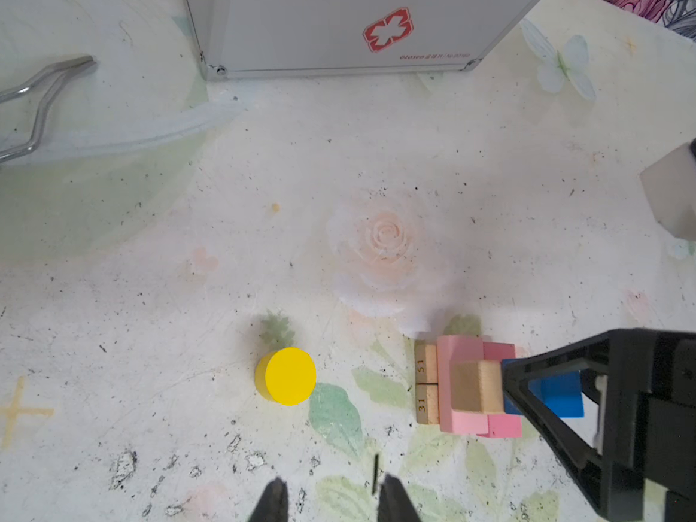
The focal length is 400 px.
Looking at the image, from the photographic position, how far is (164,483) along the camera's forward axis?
21.2 cm

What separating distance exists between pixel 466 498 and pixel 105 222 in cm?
29.2

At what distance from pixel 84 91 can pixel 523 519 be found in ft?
1.328

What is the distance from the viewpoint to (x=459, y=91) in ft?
1.244

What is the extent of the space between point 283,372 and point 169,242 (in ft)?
0.338

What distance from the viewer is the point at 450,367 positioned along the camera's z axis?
0.882 ft

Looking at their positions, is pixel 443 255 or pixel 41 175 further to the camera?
pixel 443 255

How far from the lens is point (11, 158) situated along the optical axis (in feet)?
0.723

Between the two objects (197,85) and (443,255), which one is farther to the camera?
(443,255)

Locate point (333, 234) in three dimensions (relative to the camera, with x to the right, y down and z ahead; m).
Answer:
(-0.011, -0.017, 0.291)

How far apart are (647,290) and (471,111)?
0.252 meters

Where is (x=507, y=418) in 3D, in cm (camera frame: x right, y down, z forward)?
(10.8, 10.1, 27.5)

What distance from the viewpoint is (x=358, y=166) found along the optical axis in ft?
1.030

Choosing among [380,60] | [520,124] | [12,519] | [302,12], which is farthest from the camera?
[520,124]

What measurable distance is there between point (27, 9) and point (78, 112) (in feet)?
0.223

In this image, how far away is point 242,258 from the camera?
0.260 meters

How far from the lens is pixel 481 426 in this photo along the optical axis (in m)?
0.266

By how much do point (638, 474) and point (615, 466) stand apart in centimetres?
1.1

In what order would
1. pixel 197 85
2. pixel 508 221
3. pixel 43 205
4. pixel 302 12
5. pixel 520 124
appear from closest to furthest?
pixel 43 205
pixel 302 12
pixel 197 85
pixel 508 221
pixel 520 124

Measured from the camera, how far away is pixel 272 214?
0.905 feet

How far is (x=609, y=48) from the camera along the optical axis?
1.650ft

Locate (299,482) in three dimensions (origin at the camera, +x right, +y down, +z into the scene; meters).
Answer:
(-0.030, 0.127, 0.241)

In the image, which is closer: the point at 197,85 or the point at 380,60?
the point at 197,85
